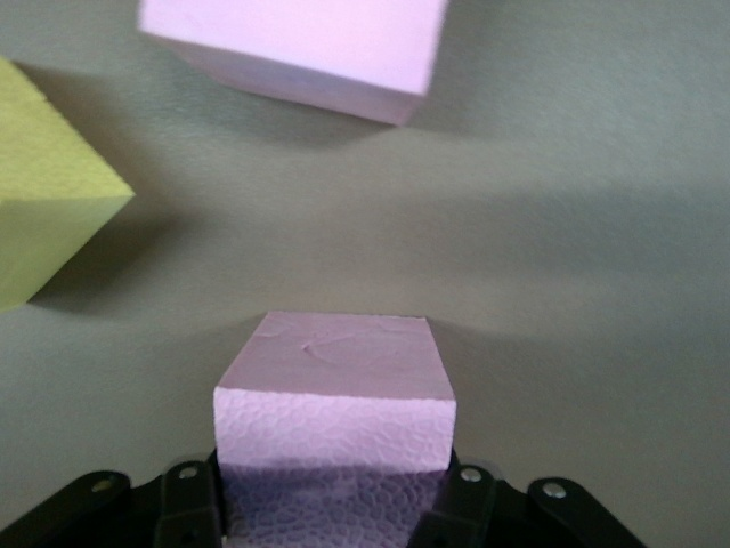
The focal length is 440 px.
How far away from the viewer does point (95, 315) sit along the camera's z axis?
0.554 feet

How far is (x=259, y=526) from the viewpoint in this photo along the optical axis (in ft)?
0.37

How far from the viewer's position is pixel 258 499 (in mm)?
111

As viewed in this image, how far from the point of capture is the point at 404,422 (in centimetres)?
10.6

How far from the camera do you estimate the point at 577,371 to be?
0.17m

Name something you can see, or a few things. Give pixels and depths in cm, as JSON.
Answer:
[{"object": "held pink cube", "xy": [333, 400], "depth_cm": 10.4}]

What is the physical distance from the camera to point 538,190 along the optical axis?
0.517 feet

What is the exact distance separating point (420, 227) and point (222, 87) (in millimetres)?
84

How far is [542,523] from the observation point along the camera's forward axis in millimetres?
100

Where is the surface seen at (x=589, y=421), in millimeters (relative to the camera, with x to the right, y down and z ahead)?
(89, 58, 177)

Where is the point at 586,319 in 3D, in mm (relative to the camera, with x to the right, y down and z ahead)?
(83, 15, 168)

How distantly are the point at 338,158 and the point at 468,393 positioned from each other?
0.10m

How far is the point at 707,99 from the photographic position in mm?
151

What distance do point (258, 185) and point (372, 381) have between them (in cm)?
8.5

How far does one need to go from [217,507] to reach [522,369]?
122 mm

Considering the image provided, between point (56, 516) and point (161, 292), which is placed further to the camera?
point (161, 292)

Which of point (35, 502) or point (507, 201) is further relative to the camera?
point (35, 502)

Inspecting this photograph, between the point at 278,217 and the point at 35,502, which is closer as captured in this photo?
the point at 278,217
